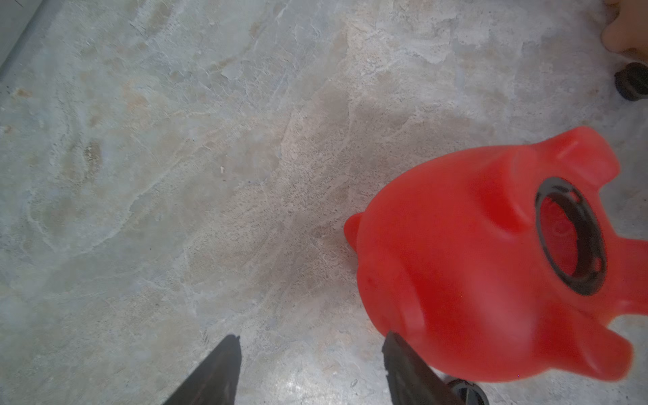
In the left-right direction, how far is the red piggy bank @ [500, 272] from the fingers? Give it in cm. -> 6.8 to the right
